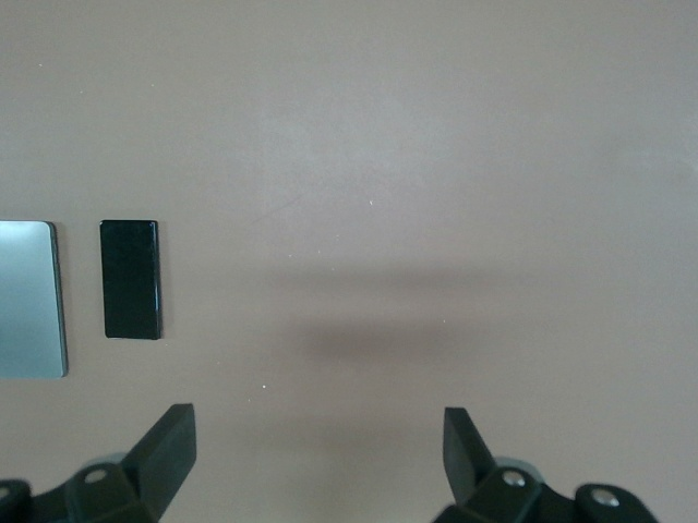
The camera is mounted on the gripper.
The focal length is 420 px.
The camera depth at the phone at [131, 279] is 543 mm.
The phone at [131, 279] lies at a distance from point [637, 380] of about 681 mm.
The depth of point [496, 56] is 504 mm.
Along the camera's viewing axis, point [622, 168] is 520 mm out.
Point [453, 113] has a depth from the camera of 514 mm.
Taking depth into account, point [261, 379] and point [496, 56] are 507 mm apart.
Point [424, 393] and point [622, 168] sit about 381 mm from each other.
As far as I can tell, point [32, 379] is 571 mm from the camera.
